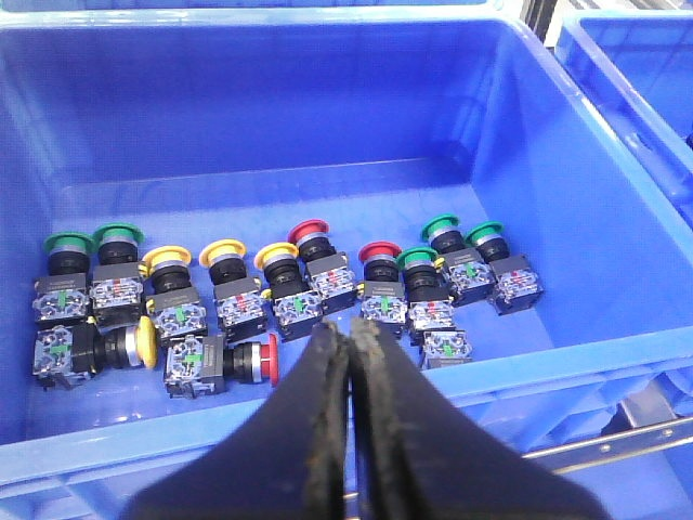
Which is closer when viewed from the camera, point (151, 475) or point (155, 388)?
point (151, 475)

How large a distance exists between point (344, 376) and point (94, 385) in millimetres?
337

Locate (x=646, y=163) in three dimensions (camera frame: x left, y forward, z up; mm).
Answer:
(-217, 387, 53)

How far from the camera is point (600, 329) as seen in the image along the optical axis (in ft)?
1.27

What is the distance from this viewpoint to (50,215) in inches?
18.23

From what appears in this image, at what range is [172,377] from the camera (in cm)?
36.6

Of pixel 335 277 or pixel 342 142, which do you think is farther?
pixel 342 142

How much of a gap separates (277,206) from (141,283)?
0.15 meters

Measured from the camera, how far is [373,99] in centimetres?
49.6

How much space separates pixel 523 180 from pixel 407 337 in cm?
17.0

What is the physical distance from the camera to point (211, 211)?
49.7 centimetres

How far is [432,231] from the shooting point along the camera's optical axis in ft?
1.58

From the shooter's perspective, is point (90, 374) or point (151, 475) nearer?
point (151, 475)

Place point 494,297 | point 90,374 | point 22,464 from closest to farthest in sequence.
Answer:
point 22,464, point 90,374, point 494,297

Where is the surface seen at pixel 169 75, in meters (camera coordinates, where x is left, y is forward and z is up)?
(0.144, 0.431, 0.130)

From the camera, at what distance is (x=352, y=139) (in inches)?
20.89

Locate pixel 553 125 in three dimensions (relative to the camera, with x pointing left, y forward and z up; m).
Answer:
(-0.159, 0.412, 0.086)

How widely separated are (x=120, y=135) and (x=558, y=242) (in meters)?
0.38

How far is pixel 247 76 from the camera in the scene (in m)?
0.45

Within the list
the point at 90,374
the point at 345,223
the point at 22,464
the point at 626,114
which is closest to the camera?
the point at 22,464

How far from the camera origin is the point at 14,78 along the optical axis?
40.0 cm

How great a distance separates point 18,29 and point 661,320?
47.2 cm

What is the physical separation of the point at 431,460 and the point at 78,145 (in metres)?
0.48
